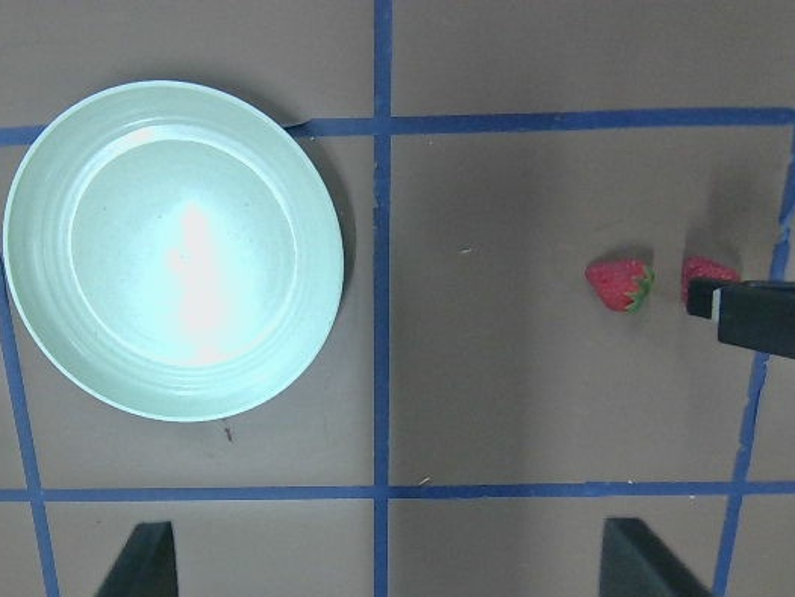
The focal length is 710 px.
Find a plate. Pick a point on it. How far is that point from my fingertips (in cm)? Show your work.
Where the fingertips would meet: at (387, 533), depth ≈ 15.9 cm
Plate: at (174, 253), depth ≈ 42.5 cm
Forward = object depth - fingertip depth = 42.5 - 15.9 = 26.6 cm
Right of the fingertips ≈ -10.8 cm
Down from the fingertips ≈ -10.3 cm
Distance = √(forward² + right² + down²) = √(26.6² + (-10.8)² + (-10.3)²) = 30.5 cm
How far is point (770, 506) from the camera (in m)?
0.479
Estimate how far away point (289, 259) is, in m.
0.422
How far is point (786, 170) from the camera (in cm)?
40.8
